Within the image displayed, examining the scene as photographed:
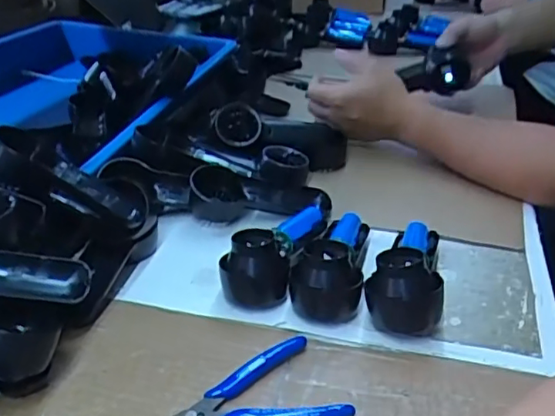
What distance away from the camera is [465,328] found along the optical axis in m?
0.477

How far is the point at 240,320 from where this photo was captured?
480 mm

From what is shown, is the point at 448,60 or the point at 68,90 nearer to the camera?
the point at 448,60

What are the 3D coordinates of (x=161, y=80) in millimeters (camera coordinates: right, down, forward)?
(-159, -175, 778)

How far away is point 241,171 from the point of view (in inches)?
25.53

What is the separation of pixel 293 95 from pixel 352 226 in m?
0.400

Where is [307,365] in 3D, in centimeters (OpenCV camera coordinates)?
(2.3, 11.9, 43.3)

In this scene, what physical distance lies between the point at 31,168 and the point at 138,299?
0.146 metres

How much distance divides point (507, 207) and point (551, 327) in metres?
0.226

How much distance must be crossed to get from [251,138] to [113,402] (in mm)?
377

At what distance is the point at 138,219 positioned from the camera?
20.64 inches

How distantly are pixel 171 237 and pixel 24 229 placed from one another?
163 millimetres

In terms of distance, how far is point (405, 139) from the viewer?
0.742 meters

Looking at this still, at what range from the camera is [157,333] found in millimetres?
464

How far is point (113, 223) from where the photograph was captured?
0.508 m

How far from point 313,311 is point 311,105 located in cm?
33.5

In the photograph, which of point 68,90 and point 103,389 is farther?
point 68,90

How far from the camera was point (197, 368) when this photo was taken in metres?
0.430

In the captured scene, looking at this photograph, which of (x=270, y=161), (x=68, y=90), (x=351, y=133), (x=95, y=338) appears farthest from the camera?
(x=68, y=90)

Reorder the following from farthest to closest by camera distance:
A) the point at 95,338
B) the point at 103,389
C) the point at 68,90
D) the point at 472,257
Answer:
the point at 68,90 → the point at 472,257 → the point at 95,338 → the point at 103,389

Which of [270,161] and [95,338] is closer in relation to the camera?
[95,338]

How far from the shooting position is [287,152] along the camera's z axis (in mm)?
674

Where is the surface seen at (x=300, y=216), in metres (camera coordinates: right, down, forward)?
(0.022, 0.009, 0.565)
